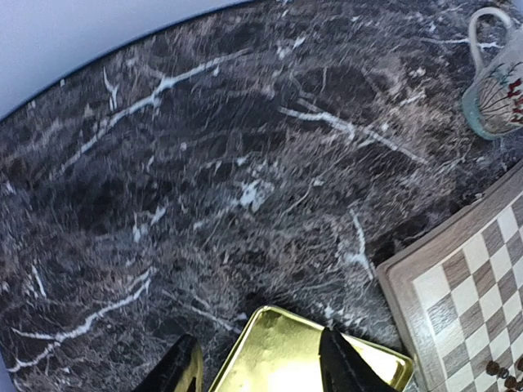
The end effector points straight at the gold tray at [273, 357] after shifting 1 cm to the right and 14 cm down.
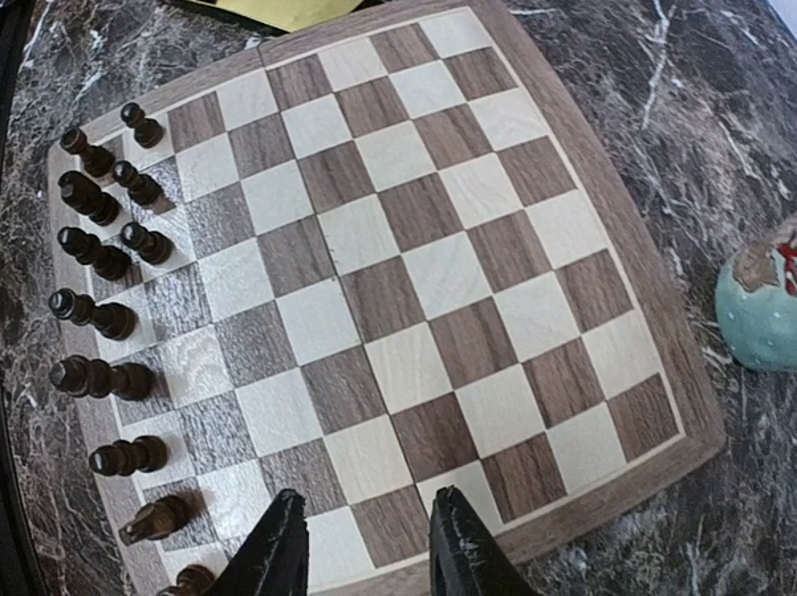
The end effector points straight at the teal ornament at [760, 281] after shifting 19 cm to the right and 2 cm up.
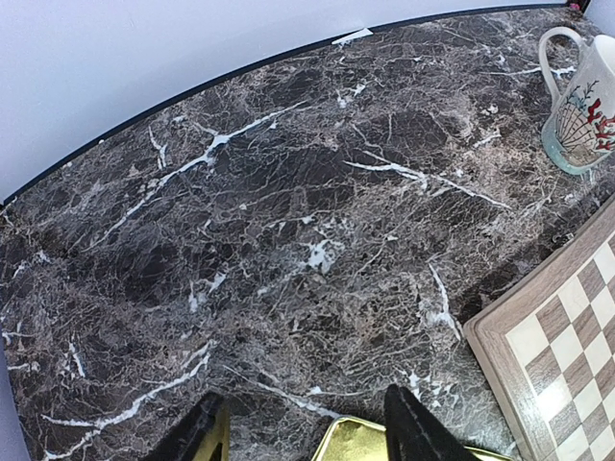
The end effector points straight at the gold tray at [353, 439] after shifting 4 cm to the right and 15 cm down.
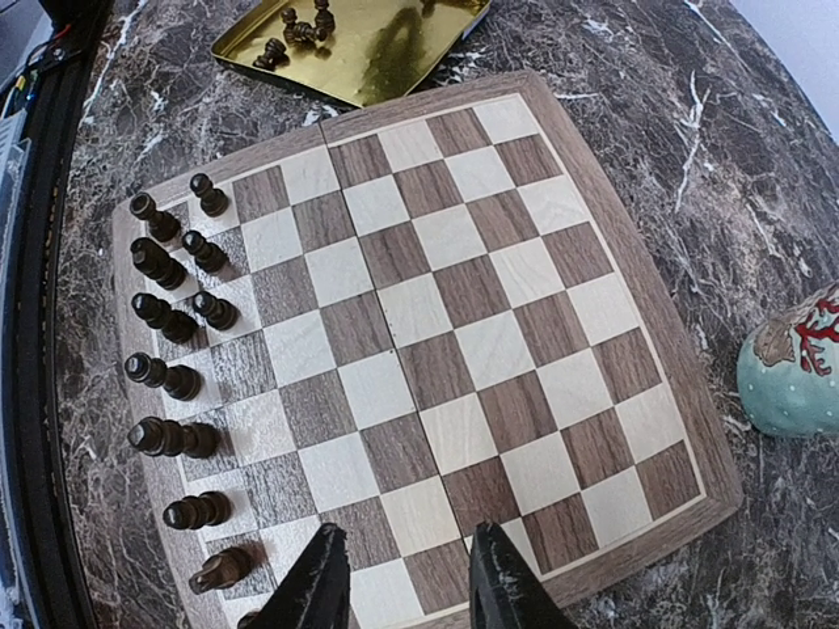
The end effector points straight at the gold tray at [386, 45] after shifting 2 cm to the left and 14 cm up.
